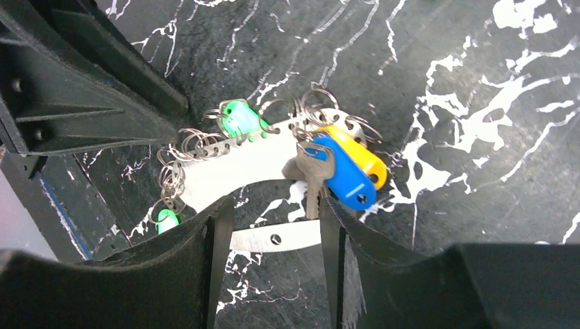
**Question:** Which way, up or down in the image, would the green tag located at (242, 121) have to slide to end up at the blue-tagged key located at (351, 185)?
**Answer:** Down

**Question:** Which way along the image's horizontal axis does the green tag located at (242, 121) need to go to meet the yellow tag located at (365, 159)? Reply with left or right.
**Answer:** Right

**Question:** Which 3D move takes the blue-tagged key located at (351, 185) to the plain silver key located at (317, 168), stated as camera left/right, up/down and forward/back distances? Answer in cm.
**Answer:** Left by 1.8 cm; up by 0.9 cm; forward by 0.6 cm

